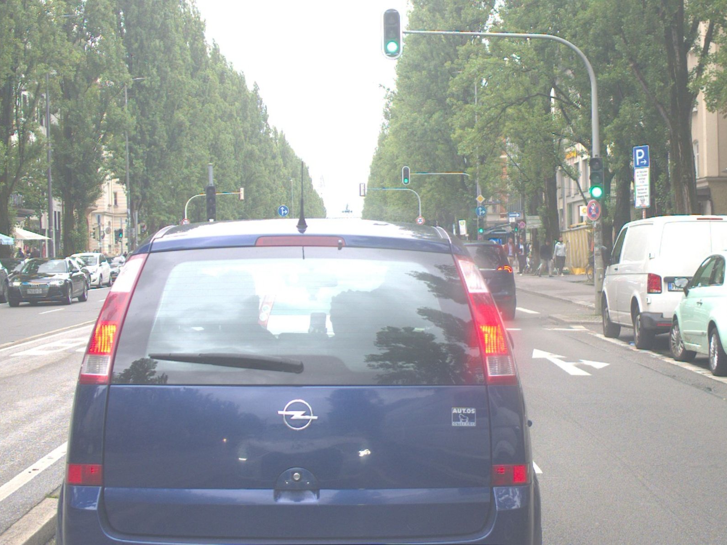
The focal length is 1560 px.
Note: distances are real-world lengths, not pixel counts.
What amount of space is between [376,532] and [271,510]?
0.34 metres

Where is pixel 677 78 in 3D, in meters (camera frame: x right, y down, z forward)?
(10.18, -6.25, 50.56)

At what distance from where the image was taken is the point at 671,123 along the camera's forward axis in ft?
147

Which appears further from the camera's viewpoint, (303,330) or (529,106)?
(529,106)

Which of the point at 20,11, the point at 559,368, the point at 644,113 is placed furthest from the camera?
the point at 20,11

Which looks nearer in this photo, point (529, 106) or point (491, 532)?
point (491, 532)

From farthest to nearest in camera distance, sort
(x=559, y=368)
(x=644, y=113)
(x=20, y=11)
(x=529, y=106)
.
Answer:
(x=20, y=11) > (x=529, y=106) > (x=644, y=113) > (x=559, y=368)

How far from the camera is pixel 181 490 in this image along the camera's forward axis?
4958 mm

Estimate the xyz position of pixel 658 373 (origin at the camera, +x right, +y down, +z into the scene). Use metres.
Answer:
(3.53, 1.20, 18.69)

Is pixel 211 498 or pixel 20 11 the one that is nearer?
pixel 211 498

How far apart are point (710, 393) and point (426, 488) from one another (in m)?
11.8

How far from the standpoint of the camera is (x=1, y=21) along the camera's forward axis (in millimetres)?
67936

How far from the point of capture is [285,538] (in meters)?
4.92

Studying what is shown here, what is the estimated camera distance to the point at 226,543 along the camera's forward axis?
16.0 ft

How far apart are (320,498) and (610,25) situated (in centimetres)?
4187

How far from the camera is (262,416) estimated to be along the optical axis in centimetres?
494

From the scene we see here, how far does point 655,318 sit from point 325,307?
16.0 meters

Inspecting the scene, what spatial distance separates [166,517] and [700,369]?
15.2 metres

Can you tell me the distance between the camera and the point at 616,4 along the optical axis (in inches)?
1789

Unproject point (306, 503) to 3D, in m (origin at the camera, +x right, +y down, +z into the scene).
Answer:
(-0.18, 0.73, 4.92)

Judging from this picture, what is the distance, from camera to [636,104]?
162 ft

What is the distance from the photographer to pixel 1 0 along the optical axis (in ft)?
223

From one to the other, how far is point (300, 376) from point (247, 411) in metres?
0.20
